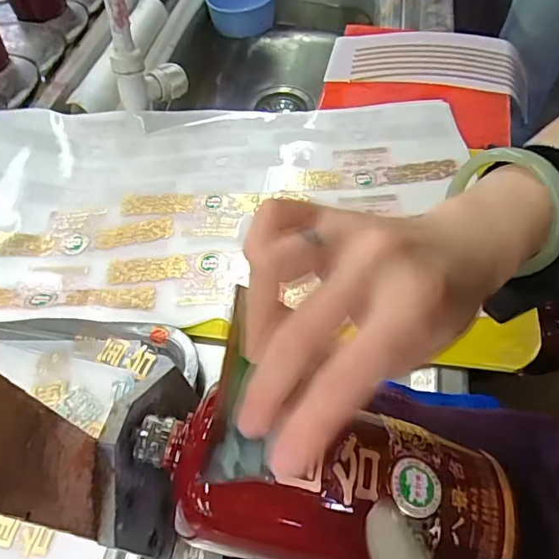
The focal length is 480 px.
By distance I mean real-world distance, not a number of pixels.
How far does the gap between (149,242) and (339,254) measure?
31.1 cm

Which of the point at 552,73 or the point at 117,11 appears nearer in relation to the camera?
the point at 117,11

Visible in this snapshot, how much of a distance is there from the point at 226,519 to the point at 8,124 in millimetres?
482

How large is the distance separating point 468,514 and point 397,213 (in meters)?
0.289

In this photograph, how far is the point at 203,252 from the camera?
1.471ft

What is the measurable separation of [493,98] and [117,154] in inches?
17.40

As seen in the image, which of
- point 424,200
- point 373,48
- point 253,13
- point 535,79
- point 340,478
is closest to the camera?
point 340,478

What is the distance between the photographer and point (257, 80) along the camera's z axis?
755 mm

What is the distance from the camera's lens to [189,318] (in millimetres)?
411

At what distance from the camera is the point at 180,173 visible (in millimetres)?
509

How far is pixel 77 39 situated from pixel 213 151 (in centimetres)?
31.0

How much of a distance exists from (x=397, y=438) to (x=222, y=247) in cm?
26.0

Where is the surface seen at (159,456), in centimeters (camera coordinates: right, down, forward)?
(-6.2, 9.0, 25.2)

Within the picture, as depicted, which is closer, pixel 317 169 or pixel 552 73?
pixel 317 169

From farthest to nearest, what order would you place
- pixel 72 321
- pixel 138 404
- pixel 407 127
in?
pixel 407 127, pixel 72 321, pixel 138 404

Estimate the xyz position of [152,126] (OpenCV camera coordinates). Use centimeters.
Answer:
(-14.7, -17.8, 54.5)

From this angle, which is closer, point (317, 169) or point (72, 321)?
point (72, 321)

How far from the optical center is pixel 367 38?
634 millimetres

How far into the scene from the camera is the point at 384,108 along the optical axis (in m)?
0.545

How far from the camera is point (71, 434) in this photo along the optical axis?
21.8 cm

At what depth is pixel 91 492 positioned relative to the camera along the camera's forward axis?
0.241 m

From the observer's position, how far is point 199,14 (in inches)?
30.67

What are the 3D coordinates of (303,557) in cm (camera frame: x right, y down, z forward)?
(1.1, 13.1, 23.3)
